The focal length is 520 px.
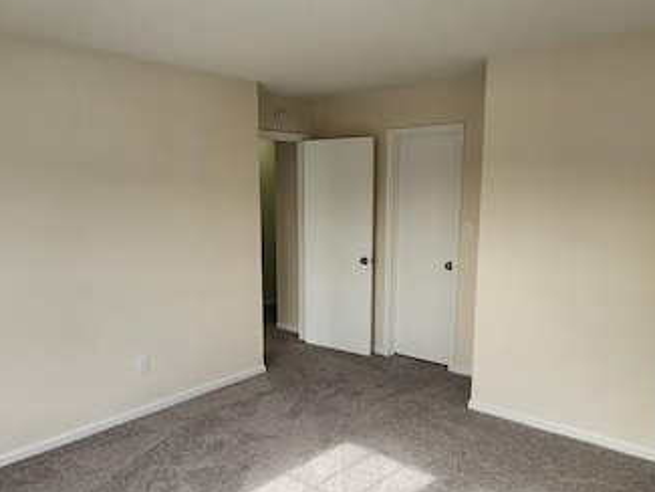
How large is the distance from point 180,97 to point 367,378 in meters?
2.52

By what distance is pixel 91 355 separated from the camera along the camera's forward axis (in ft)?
10.3

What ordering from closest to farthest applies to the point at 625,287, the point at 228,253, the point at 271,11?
the point at 271,11 → the point at 625,287 → the point at 228,253

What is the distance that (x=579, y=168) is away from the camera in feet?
9.94

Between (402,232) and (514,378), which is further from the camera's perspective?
(402,232)

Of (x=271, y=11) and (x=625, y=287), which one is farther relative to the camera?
(x=625, y=287)

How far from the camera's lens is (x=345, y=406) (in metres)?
3.60

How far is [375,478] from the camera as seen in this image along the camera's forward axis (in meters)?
2.67

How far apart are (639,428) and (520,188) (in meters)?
1.53

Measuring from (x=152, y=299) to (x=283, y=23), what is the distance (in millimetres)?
1929

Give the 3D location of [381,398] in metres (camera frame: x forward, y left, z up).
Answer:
(3.75, -0.39, -1.12)

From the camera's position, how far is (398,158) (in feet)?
15.1

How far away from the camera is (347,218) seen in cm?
478

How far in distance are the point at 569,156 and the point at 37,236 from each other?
3.04 m

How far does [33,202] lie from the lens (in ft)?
9.33

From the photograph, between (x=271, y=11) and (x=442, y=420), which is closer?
(x=271, y=11)

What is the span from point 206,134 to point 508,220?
213 centimetres

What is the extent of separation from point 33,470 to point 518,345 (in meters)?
2.94

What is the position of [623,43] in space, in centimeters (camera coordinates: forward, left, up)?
(286, -157, 106)

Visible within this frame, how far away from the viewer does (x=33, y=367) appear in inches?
114

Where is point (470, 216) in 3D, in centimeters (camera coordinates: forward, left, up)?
(418, -113, 21)

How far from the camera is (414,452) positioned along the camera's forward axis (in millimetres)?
2951

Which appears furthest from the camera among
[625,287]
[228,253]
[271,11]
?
[228,253]
